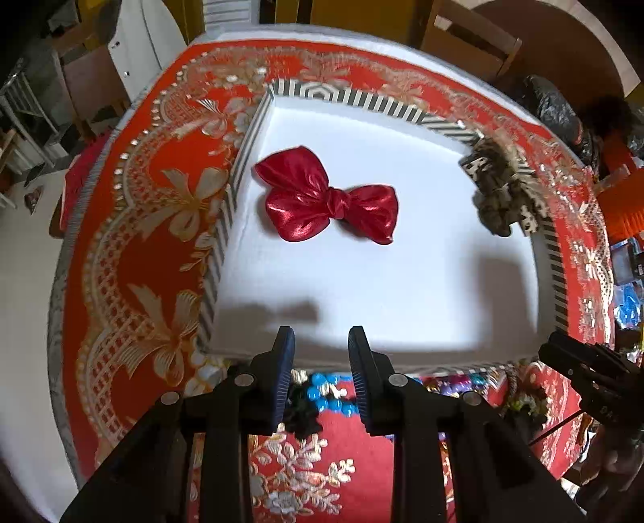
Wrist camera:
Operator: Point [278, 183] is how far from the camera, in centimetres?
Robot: 16.2
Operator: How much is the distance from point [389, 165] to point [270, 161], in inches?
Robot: 4.3
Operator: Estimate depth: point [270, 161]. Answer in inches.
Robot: 6.3
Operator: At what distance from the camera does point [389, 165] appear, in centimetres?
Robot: 20.6
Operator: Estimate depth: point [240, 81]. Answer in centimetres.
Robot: 21.7
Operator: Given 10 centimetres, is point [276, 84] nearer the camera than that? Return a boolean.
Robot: false
